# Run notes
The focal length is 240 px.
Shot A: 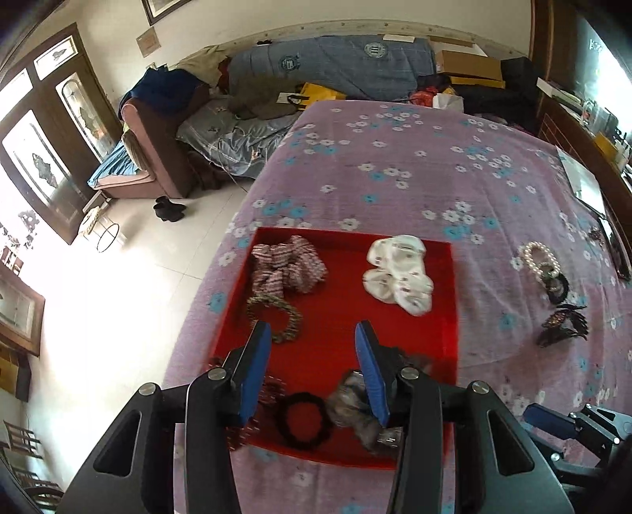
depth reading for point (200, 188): 66.8 inches
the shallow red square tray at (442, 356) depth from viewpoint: 8.3 inches
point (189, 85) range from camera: 45.3 inches
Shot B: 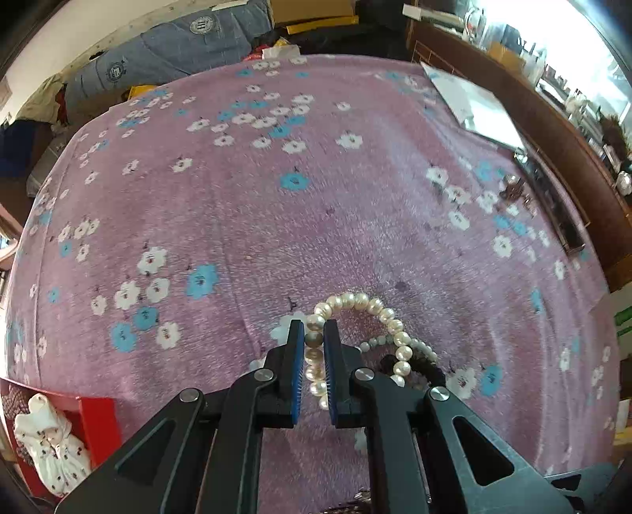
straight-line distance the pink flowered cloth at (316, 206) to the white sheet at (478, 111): 13.0 inches
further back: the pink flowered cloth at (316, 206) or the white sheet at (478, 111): The white sheet
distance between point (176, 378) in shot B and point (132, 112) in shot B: 16.3 inches
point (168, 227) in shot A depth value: 60.7 inches
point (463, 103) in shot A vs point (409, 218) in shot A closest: Point (409, 218) in shot A
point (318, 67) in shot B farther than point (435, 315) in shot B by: 5.8 inches
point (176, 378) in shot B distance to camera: 4.9 inches
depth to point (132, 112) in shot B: 10.2 inches
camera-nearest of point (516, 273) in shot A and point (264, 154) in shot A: Point (516, 273) in shot A
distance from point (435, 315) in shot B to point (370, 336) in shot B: 1.9 inches
